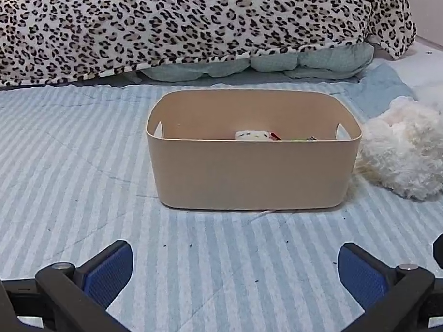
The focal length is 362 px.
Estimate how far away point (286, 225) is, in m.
0.48
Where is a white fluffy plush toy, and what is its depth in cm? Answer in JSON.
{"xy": [406, 154], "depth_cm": 51.9}
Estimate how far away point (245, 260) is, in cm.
41.8
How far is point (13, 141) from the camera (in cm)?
61.8
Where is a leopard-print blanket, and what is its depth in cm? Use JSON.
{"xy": [168, 4], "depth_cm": 83.7}
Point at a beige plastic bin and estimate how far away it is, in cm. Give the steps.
Location: (253, 173)
Endpoints: (149, 150), (357, 150)
Size in pixels = 357 − 149 = 208 px
True size ≈ 27.1 cm
Distance = focal length × true size / size in pixels = 362 × 27.1 / 208 = 47.2 cm
